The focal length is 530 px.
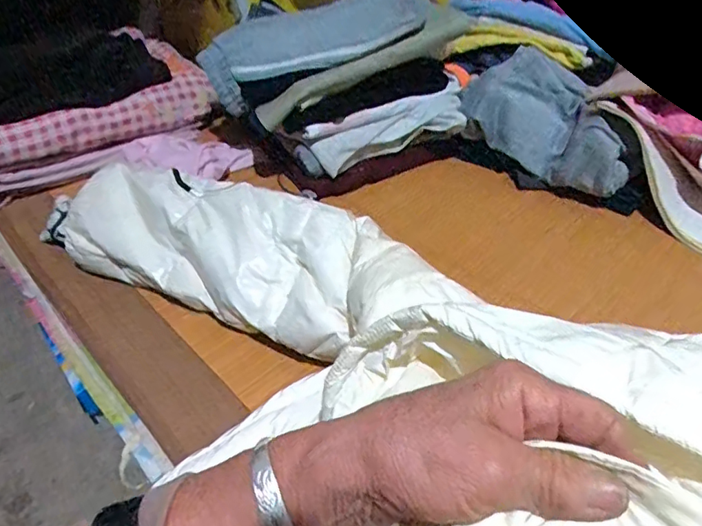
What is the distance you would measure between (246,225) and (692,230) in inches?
19.49

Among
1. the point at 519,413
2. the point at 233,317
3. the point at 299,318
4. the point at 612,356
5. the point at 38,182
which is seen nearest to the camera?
the point at 519,413

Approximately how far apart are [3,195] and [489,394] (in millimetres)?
736

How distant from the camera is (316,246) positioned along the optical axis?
0.488 metres

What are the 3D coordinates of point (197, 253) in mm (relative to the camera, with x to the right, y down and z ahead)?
(-157, -10, 538)

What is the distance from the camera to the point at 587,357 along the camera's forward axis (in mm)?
259

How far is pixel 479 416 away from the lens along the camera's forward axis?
20.9 cm

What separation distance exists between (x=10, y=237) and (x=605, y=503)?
865 millimetres

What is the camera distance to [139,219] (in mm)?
555

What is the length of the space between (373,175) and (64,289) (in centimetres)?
39.1

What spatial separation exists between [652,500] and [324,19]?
707 mm

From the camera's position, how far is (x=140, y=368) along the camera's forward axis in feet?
1.696

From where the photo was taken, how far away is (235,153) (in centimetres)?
74.0

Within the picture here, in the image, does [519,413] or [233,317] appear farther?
[233,317]

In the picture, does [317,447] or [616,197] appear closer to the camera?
[317,447]

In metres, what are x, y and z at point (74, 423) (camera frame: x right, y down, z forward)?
(-0.456, 0.264, 0.870)

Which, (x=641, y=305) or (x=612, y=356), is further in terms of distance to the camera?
(x=641, y=305)

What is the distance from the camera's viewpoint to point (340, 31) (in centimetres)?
75.1

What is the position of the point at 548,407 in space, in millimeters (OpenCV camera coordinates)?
(80, 58, 213)

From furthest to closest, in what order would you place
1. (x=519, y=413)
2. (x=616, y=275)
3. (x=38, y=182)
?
1. (x=38, y=182)
2. (x=616, y=275)
3. (x=519, y=413)

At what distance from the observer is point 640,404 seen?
0.748 ft

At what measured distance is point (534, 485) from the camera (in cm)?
20.0

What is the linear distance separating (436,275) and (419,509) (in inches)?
9.60
